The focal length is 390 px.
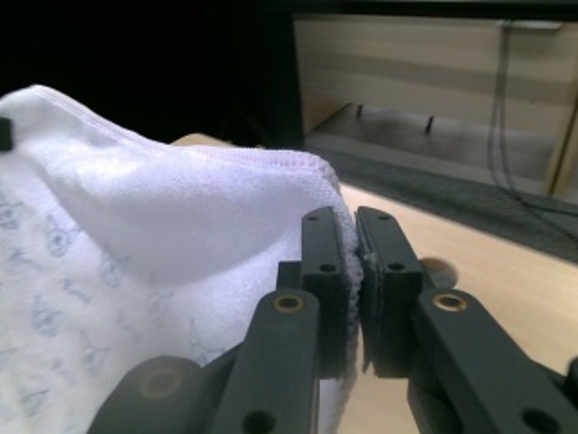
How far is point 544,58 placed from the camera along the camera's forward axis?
1131 millimetres

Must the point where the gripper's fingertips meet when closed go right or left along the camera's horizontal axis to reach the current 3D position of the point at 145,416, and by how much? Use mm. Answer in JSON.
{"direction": "left", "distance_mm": 33}

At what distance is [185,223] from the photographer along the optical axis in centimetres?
17.3

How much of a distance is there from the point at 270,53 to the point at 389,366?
1.359m

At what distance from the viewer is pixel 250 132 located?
58.45 inches

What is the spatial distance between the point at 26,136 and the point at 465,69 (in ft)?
4.500

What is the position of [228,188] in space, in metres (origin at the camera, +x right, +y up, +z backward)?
(-0.023, 0.011, -0.154)

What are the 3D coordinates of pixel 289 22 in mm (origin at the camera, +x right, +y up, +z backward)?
(4, 622, -1254)

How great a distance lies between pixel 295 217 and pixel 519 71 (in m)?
1.365

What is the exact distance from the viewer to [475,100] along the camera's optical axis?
4.415 feet

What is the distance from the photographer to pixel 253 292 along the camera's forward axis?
0.501 ft

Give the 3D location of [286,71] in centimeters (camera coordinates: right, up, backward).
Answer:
(-0.8, 49.9, -134.7)

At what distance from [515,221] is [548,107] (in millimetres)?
383

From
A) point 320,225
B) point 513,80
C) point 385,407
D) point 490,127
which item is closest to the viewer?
point 320,225

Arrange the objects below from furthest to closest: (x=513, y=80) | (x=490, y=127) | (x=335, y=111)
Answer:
(x=335, y=111)
(x=490, y=127)
(x=513, y=80)

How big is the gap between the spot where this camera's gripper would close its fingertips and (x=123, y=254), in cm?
13.6

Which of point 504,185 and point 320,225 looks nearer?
point 320,225

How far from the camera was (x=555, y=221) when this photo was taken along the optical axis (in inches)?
50.12

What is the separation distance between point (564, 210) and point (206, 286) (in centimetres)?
150.1

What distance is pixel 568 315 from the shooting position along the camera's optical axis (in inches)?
12.99

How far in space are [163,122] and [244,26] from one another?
0.403m

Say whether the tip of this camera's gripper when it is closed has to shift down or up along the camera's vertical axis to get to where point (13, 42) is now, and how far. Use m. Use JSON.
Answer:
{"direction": "up", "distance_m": 0.409}

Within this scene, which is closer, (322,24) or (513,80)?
(513,80)

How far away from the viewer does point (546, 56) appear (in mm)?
1125

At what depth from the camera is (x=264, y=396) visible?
50 mm

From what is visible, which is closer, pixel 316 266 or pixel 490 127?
pixel 316 266

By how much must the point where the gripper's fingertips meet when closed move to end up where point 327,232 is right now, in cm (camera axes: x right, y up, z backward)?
(-0.5, 0.3, 1.7)
